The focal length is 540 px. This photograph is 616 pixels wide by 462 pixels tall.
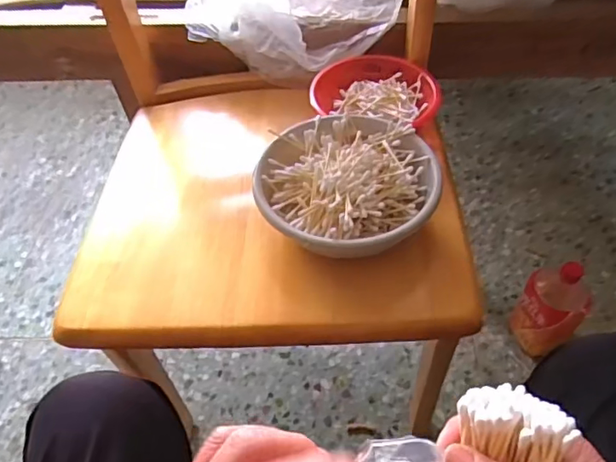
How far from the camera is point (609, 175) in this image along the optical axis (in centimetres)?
117.7

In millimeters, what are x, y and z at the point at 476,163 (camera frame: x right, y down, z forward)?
(390, -156, 1230)

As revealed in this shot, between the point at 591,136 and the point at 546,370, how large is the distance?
1.004m

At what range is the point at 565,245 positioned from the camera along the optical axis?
1.064 m

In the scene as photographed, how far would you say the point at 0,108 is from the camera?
1476mm

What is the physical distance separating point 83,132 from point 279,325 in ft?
3.549

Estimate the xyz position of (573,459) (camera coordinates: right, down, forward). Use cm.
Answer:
(13.4, 11.5, 26.6)

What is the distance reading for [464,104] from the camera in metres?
1.367

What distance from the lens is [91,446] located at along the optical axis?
15.50 inches

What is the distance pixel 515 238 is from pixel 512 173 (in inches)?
8.05

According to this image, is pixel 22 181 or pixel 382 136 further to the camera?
pixel 22 181

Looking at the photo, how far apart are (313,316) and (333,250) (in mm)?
74

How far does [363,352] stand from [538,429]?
71.2cm

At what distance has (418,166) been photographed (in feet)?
1.894

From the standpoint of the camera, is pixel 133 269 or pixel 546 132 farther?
pixel 546 132

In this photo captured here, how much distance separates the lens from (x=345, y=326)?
0.531 meters

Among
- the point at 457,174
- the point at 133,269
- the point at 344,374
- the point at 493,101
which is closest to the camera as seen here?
the point at 133,269

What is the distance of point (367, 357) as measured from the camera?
3.132 feet

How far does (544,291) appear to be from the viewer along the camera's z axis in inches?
32.61

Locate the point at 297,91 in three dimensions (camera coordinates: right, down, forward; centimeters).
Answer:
(-1.4, -19.9, 77.2)

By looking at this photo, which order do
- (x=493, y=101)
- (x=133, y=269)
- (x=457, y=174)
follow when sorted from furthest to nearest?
(x=493, y=101) > (x=457, y=174) > (x=133, y=269)

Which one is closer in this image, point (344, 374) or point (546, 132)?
point (344, 374)

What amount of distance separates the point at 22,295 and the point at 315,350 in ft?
1.948
